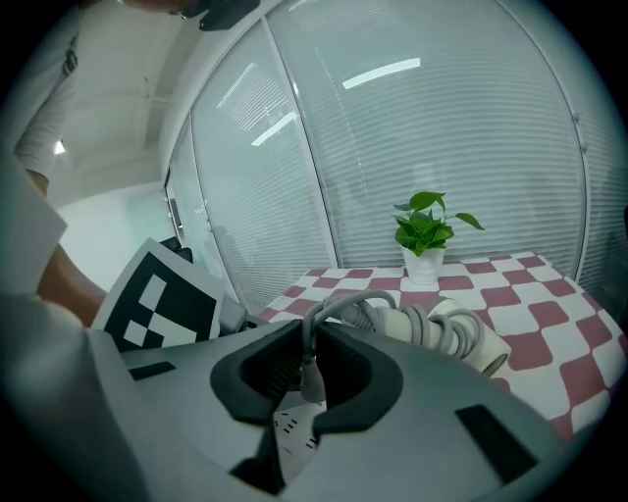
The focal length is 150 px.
Point to a small potted plant.
[425, 240]
